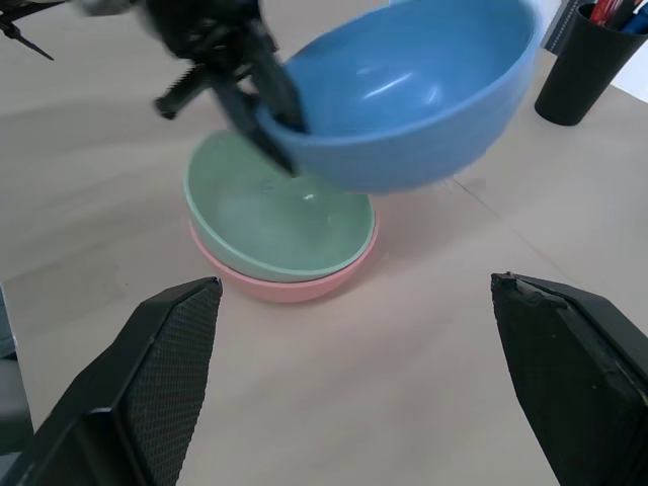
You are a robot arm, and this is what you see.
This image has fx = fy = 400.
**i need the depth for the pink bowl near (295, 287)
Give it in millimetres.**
253 millimetres

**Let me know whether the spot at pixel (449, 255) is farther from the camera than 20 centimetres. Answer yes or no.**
yes

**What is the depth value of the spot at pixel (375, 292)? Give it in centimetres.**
31 centimetres

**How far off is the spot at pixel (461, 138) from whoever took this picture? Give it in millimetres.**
171 millimetres

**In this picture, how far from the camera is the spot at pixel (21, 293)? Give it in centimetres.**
28 centimetres

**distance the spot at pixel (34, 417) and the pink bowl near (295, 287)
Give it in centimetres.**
17 centimetres

